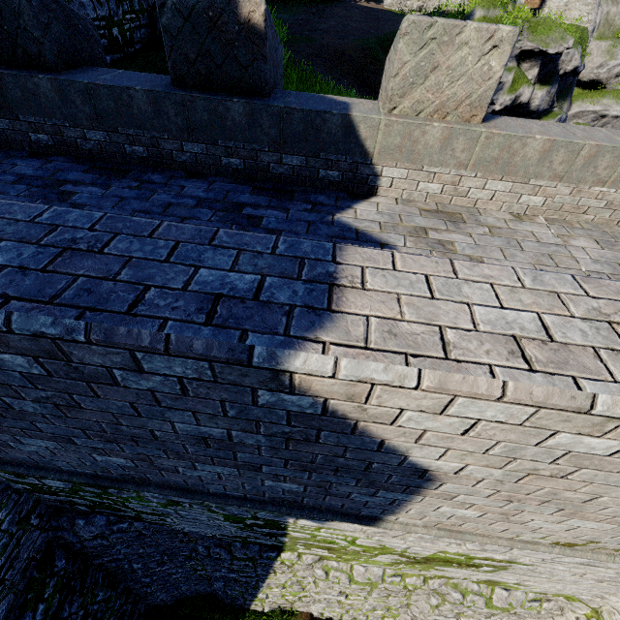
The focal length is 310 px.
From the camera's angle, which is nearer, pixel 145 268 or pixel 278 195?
pixel 145 268

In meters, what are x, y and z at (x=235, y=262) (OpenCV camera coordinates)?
(-0.43, -0.28, 1.78)

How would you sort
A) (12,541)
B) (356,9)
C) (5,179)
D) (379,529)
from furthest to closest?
(356,9)
(12,541)
(379,529)
(5,179)

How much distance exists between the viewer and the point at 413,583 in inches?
366

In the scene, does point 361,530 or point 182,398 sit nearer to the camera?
point 182,398

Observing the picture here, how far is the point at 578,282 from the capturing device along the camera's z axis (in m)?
1.91

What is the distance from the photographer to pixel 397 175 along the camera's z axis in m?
4.61

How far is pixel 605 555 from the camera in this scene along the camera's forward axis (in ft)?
9.93

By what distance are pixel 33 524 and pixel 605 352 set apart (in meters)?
11.1

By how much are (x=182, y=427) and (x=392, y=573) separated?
10.6 m

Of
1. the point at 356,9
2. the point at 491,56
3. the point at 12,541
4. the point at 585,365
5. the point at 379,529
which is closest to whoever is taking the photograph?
the point at 585,365

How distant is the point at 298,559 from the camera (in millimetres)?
8930

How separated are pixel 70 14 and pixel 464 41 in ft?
17.9

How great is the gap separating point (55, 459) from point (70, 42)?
18.5 feet

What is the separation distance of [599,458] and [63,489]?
337 inches

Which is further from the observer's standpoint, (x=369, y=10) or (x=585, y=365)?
(x=369, y=10)

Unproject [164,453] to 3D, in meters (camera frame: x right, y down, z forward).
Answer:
(-1.14, 1.13, 2.43)

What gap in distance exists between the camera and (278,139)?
4.43 metres

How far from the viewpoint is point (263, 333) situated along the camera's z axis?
143cm

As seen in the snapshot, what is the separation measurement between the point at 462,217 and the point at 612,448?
12.3 feet

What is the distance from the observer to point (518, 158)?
4.26 meters

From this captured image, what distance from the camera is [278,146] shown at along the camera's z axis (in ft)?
14.8

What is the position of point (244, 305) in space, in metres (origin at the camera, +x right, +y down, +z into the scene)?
(-0.33, -0.02, 1.55)
